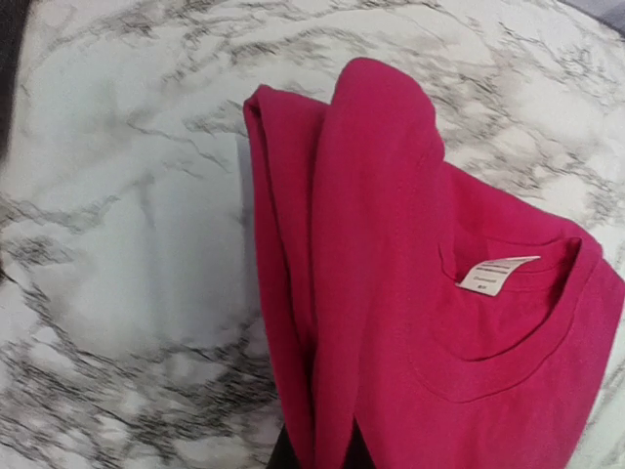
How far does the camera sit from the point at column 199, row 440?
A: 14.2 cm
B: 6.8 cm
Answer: A: 14.2 cm
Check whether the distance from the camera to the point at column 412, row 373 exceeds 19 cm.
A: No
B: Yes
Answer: A: No
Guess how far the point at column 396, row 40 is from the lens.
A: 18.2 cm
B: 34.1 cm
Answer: A: 18.2 cm
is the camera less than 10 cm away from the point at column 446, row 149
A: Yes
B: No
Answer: B: No
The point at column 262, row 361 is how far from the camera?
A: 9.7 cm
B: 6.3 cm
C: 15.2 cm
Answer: C: 15.2 cm
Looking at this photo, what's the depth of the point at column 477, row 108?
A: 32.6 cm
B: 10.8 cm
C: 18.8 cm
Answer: C: 18.8 cm
